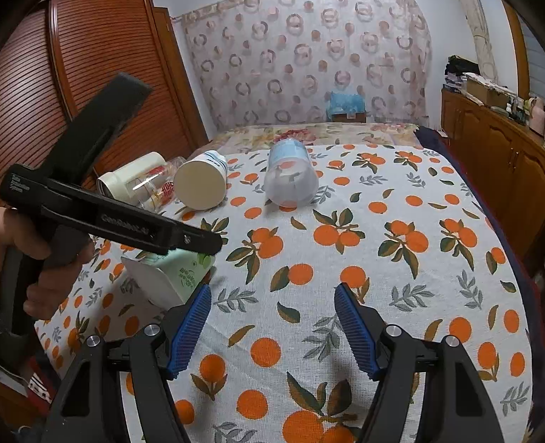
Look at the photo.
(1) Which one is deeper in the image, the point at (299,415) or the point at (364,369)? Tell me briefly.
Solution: The more distant is the point at (299,415).
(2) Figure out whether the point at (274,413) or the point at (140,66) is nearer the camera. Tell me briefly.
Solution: It looks like the point at (274,413) is nearer.
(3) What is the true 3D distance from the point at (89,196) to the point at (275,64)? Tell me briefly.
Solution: About 217.1 cm, straight-line.
